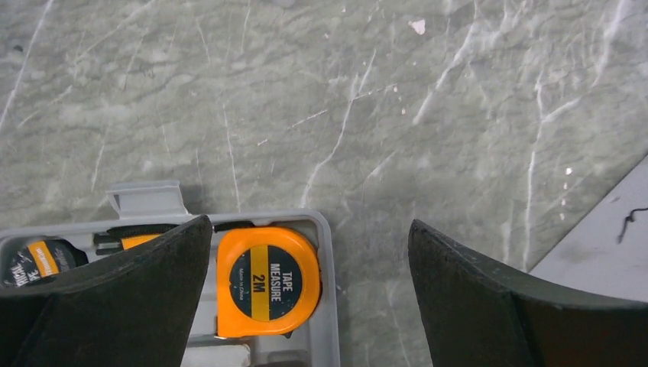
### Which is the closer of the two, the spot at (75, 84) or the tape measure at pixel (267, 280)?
The tape measure at pixel (267, 280).

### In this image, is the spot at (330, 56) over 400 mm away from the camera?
No.

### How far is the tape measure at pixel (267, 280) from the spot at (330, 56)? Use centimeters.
15.1 cm.

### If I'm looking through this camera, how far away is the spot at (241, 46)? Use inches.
9.0 in.

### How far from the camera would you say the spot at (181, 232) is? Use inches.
4.7 in.

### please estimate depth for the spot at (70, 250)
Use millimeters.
197 mm.

